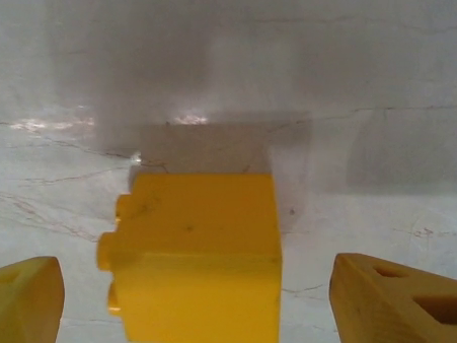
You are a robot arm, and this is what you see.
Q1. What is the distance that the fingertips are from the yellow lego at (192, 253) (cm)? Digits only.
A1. 1.0

